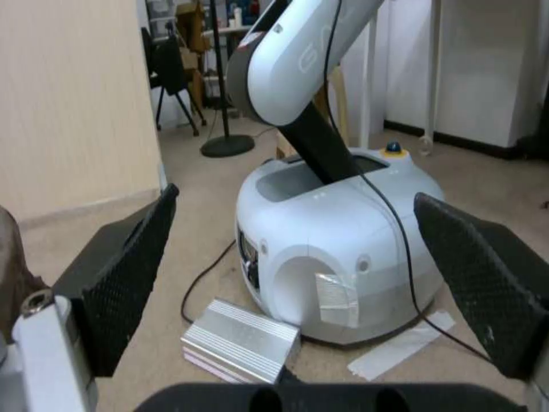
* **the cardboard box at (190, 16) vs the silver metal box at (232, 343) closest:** silver metal box
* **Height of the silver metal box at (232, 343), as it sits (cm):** 5.6
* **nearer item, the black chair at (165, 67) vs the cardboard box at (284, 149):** cardboard box
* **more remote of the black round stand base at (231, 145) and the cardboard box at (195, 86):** cardboard box
